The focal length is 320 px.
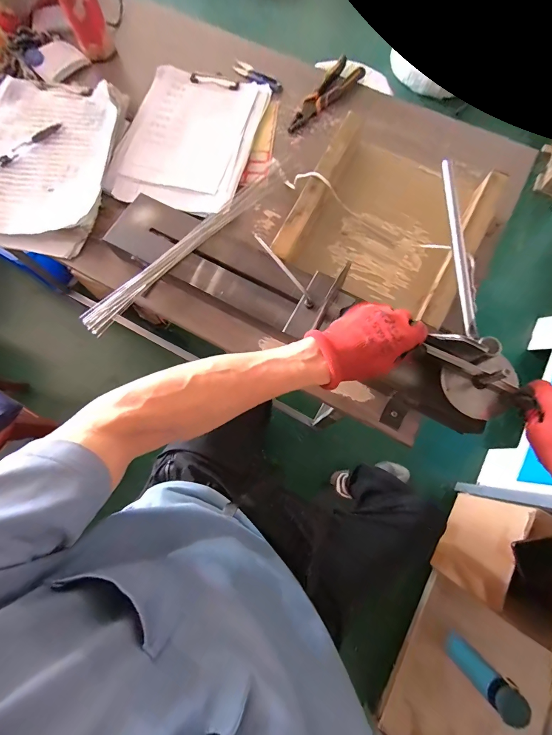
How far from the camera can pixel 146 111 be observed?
57.4 cm

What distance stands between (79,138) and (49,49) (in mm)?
228

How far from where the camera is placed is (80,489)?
0.232 metres

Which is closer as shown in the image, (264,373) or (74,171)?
(264,373)

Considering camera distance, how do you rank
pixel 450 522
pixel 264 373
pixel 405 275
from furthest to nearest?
pixel 450 522 → pixel 405 275 → pixel 264 373

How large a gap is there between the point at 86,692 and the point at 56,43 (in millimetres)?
943

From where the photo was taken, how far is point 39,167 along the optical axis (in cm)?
52.9

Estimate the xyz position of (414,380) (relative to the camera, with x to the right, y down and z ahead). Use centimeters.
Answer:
(18.9, 1.8, 43.5)

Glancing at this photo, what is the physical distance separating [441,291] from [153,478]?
53.7 cm

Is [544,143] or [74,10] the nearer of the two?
[74,10]

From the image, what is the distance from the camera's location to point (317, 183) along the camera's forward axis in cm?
48.6

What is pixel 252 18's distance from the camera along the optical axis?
5.158 feet

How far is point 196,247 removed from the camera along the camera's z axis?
0.474 metres

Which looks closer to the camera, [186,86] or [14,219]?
[14,219]

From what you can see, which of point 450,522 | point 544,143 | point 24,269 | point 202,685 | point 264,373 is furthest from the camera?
point 544,143

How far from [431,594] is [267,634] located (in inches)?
33.74

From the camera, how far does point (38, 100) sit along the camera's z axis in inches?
21.36

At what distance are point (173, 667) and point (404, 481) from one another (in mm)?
949

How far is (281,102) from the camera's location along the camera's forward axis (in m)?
0.594

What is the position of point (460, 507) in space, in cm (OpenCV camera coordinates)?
(51.6, 39.2, 89.1)

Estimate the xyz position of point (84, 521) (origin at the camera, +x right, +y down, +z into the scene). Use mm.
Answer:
(-145, 117, 242)

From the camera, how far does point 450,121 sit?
0.575m

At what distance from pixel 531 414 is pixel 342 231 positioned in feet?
1.204
